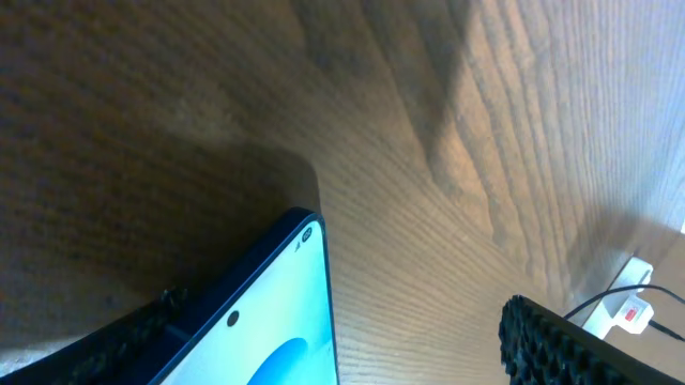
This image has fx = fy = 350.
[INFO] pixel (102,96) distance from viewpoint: 7 centimeters
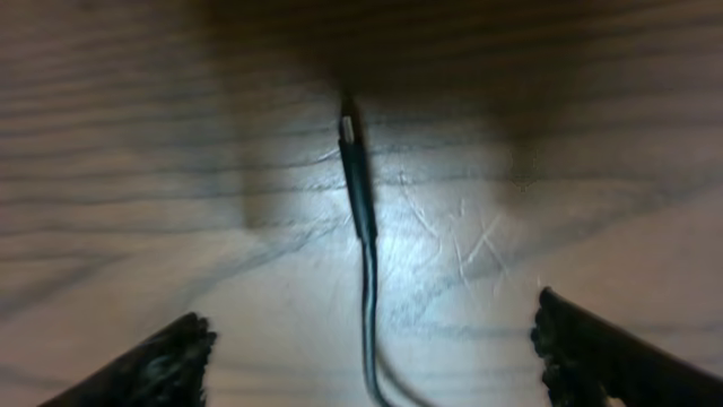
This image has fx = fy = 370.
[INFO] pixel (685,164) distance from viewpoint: 10 centimeters
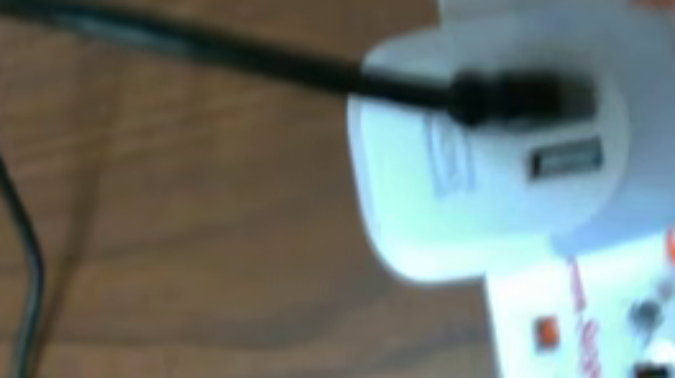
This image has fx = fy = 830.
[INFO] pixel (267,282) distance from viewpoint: 25 centimeters
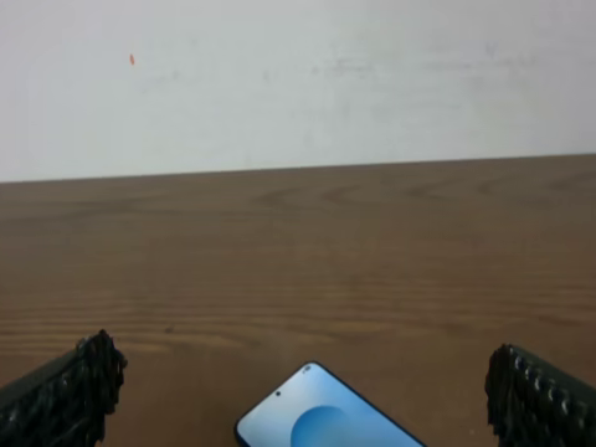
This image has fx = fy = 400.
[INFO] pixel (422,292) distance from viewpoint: 36 centimeters
